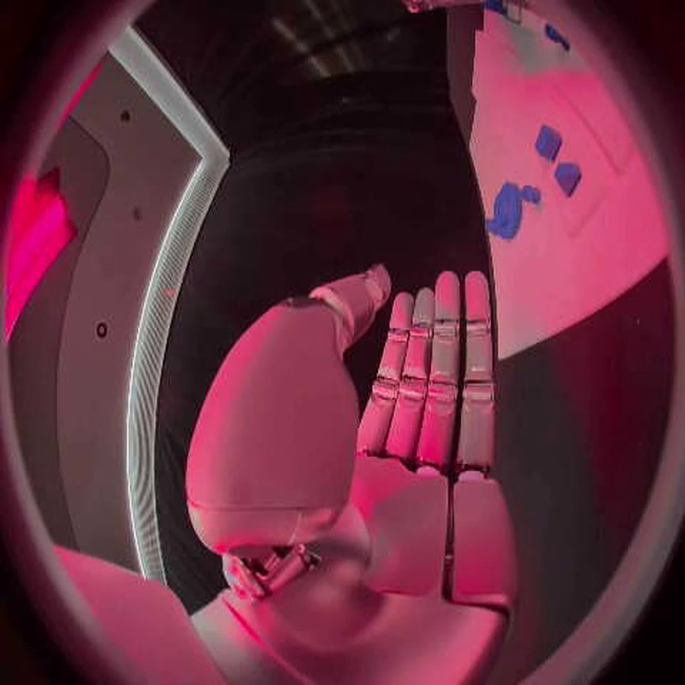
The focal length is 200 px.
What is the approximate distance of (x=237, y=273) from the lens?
96.9 centimetres

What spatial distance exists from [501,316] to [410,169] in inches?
33.05

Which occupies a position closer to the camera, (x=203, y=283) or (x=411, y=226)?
(x=411, y=226)

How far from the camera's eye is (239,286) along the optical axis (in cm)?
94.6

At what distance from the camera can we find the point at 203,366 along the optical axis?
0.95m

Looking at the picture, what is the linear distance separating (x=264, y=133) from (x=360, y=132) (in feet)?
2.80

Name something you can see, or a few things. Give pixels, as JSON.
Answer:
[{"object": "board", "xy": [600, 241]}]

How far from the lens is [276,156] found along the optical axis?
42.81 inches

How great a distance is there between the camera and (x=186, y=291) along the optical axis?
1142 millimetres

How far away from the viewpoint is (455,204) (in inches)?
25.53

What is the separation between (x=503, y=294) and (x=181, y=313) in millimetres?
1677

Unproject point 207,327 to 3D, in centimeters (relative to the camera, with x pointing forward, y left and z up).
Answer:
(98.4, 81.2, 6.7)

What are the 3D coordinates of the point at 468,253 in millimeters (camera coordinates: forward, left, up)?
(583, -448, 254)

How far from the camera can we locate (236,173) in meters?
1.23

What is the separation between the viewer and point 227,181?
1.25 metres

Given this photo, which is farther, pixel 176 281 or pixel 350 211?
pixel 176 281

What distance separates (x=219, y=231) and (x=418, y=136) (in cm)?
136.9
